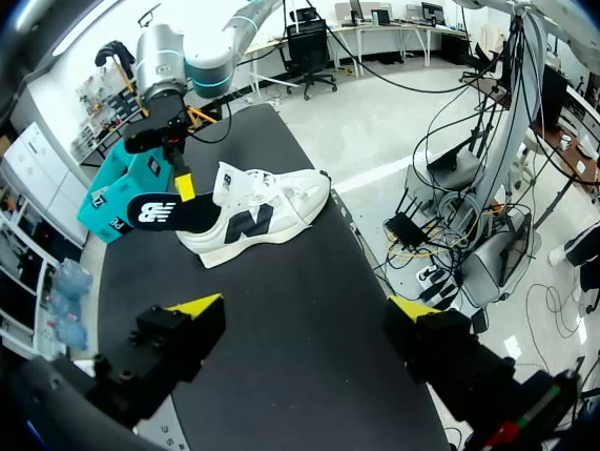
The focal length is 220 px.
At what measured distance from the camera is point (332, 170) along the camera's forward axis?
1567 millimetres

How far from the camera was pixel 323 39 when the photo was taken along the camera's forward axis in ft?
5.89

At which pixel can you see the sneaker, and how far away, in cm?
[266,207], 35.8 cm

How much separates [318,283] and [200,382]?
268 millimetres

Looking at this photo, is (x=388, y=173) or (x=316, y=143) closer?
(x=388, y=173)

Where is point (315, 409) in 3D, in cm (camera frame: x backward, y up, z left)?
(-22.7, -25.5, -2.1)

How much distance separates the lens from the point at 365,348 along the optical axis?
26.4cm

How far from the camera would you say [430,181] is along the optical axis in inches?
34.87

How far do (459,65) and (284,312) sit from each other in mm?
4917

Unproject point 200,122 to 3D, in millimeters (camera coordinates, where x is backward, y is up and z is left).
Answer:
(-2398, 1306, 1274)

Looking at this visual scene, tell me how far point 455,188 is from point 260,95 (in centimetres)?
273.6

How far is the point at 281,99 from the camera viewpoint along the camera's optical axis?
2.49m

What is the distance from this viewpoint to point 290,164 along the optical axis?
1.657 feet

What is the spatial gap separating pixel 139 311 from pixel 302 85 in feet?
10.11

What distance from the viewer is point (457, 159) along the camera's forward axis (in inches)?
36.18

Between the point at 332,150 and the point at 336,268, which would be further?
the point at 332,150

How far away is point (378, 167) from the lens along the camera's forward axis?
4.811 ft

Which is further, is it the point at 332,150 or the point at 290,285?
the point at 332,150
